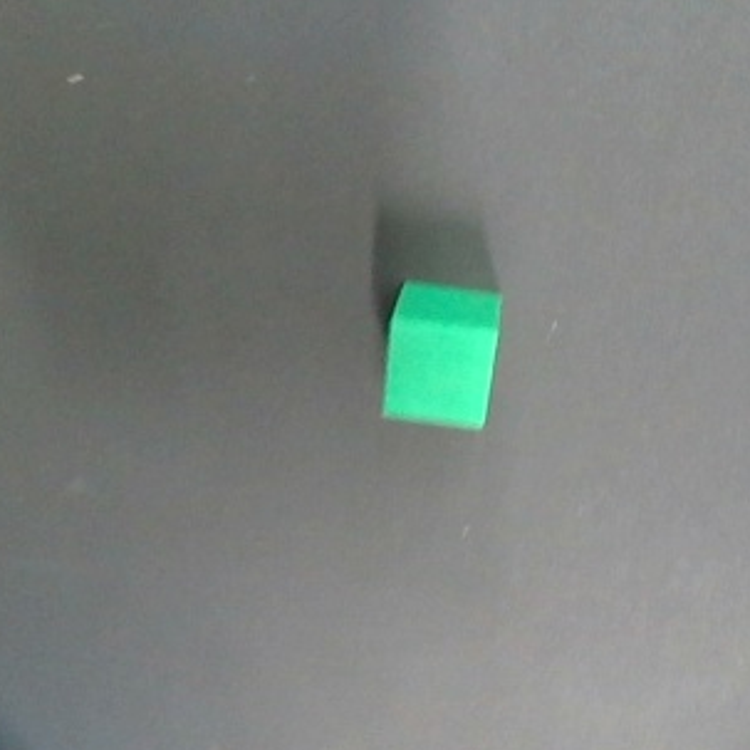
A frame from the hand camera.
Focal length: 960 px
From the camera, how far is the green cube at pixel 446,327 (millimetres)?

The depth is 309 mm.

How wide is the green cube at pixel 446,327 from the gripper's point of view (millimetres)?

34 mm or so.

